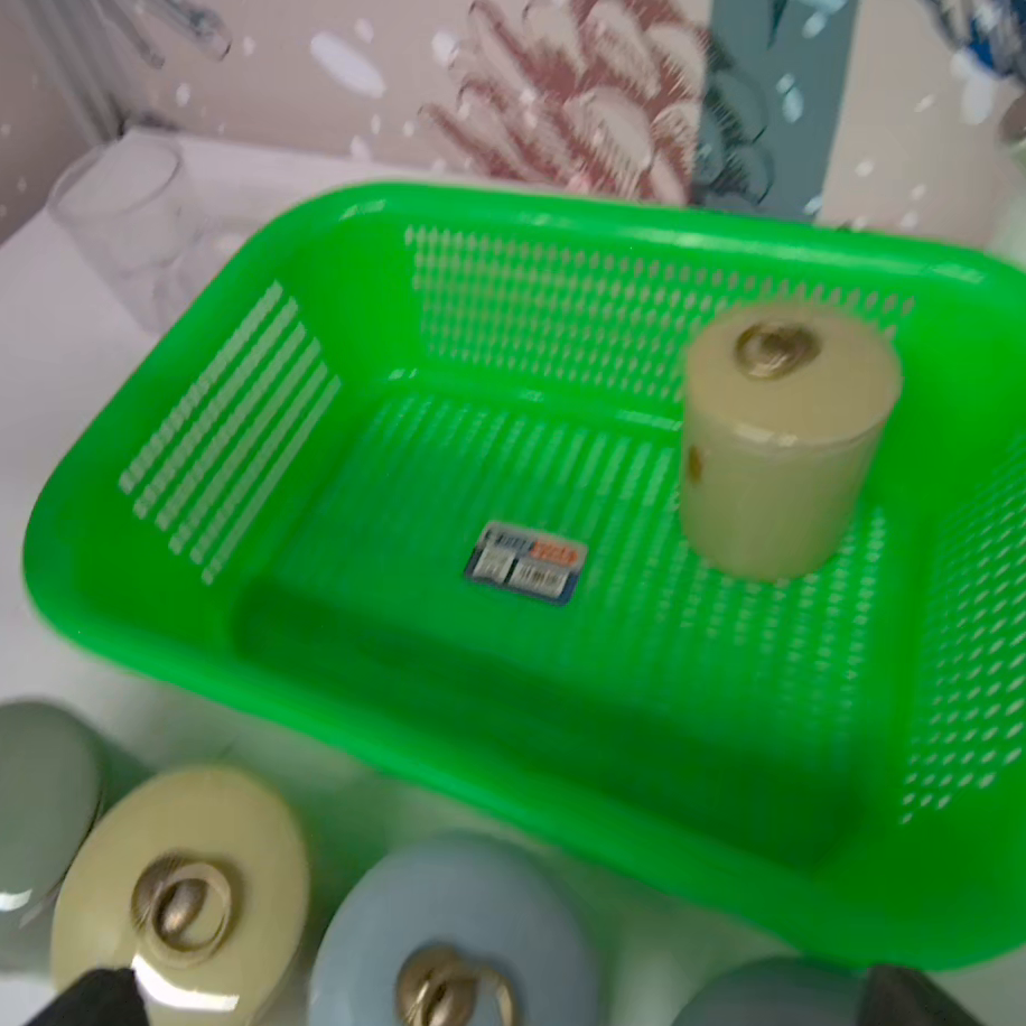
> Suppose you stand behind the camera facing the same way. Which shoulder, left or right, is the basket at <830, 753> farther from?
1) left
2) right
1)
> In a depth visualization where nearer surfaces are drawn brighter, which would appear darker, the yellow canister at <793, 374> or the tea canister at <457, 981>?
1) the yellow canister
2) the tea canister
1)
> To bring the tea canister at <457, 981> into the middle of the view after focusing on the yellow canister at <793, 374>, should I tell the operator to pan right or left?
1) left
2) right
1)
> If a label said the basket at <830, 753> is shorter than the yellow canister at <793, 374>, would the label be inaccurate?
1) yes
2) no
1)
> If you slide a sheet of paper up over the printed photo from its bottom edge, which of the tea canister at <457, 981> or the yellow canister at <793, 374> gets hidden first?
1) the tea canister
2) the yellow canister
1)
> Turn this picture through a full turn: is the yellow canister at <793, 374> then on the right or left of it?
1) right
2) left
1)
